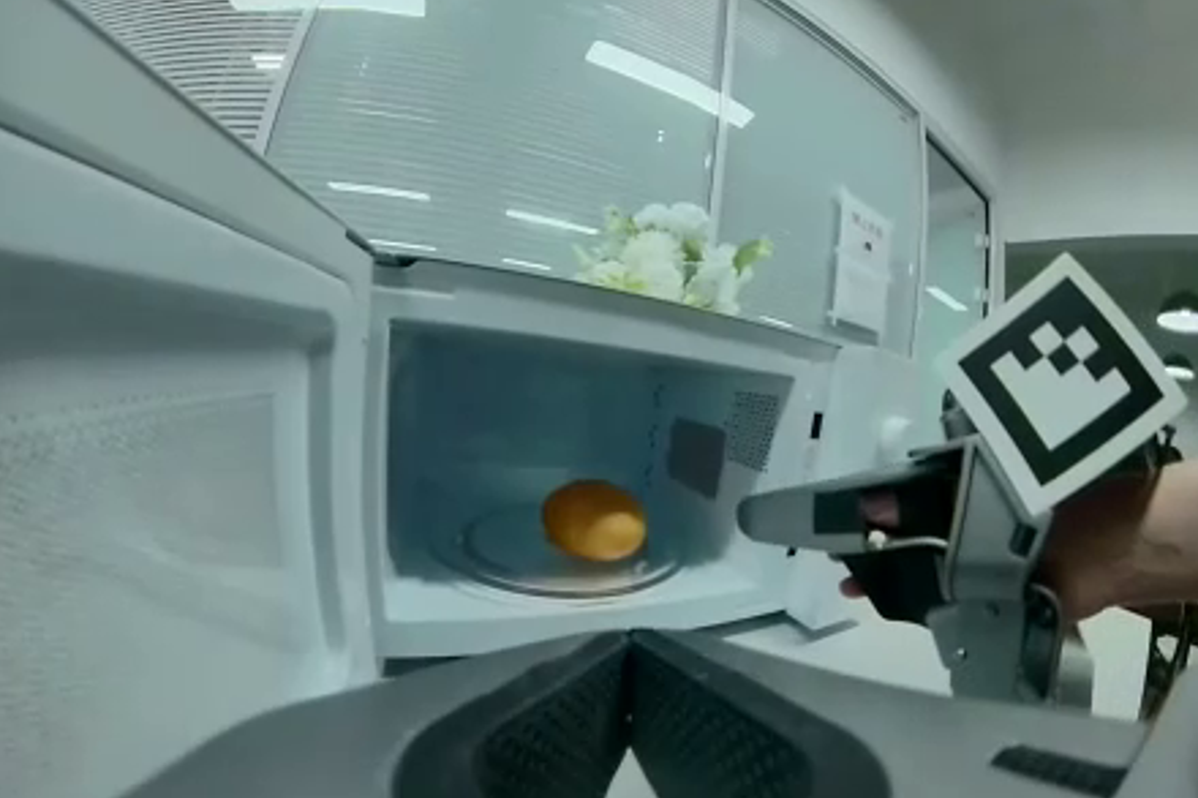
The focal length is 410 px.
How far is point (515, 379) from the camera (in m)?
0.480
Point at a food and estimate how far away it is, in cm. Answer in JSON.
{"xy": [594, 521], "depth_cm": 30.8}
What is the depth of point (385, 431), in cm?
21.0
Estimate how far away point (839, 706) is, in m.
0.064
